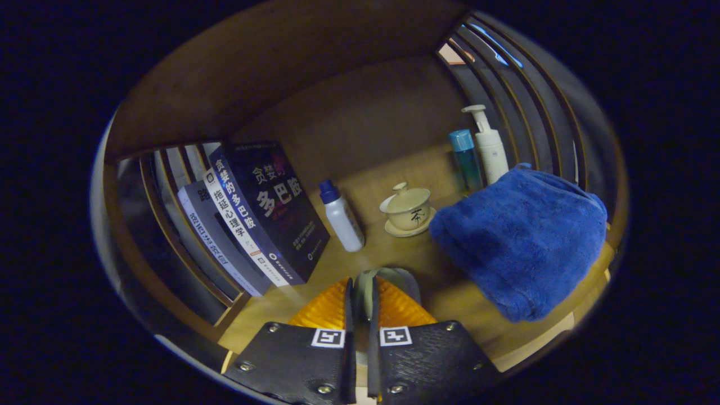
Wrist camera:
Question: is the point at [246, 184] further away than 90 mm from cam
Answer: Yes

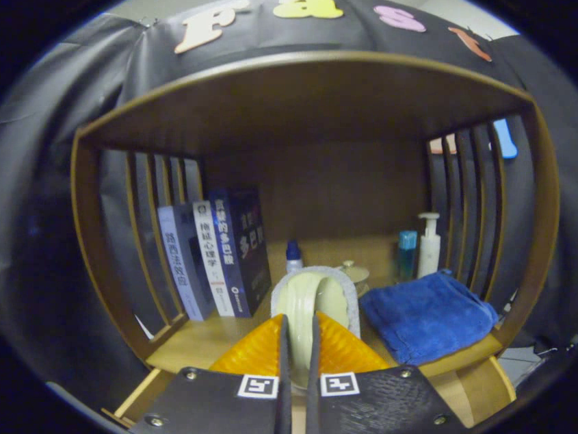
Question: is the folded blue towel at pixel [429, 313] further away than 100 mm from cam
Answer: Yes

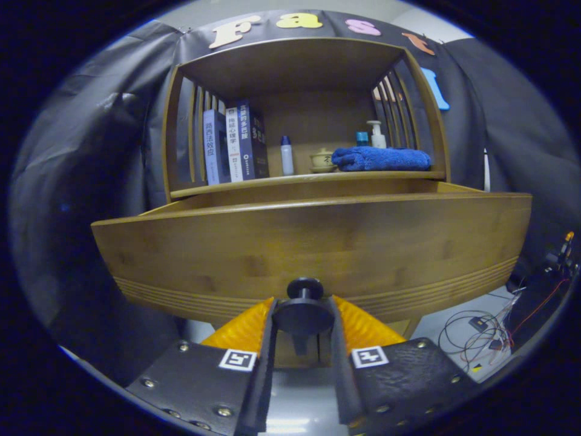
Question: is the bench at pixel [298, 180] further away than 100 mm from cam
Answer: Yes

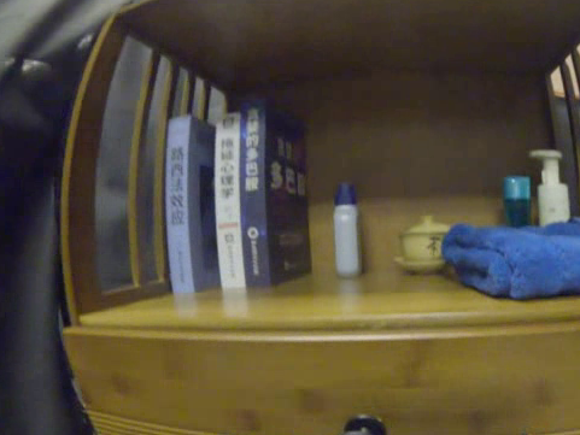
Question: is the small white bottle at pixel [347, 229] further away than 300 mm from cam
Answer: Yes

